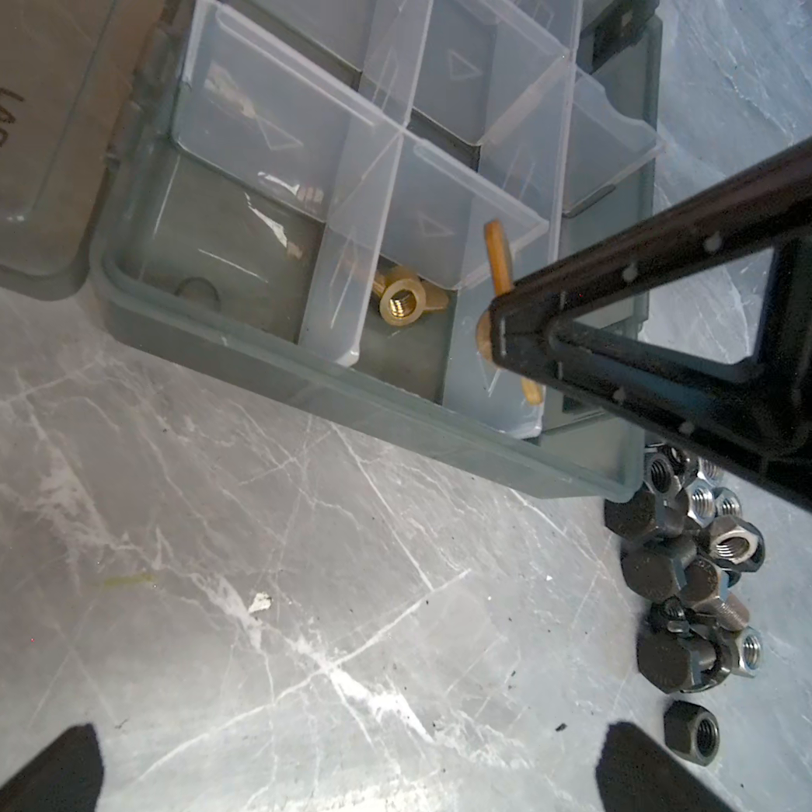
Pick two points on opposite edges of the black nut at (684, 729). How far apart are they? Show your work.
Actual span ≈ 3.0 cm
Endpoints: (663, 721), (719, 743)
Apparent span = √((719 - 663)² + (743 - 721)²) = 60 px
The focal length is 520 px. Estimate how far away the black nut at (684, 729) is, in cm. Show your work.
Distance from the camera = focal length × actual span / apparent span = 520 × 3.0 / 60 = 26.0 cm
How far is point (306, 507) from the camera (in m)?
0.190
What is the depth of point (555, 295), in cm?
11.9
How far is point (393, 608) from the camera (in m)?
0.201
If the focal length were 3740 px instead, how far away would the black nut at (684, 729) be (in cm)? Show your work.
Distance from the camera = focal length × actual span / apparent span = 3740 × 3.0 / 60 = 187.0 cm
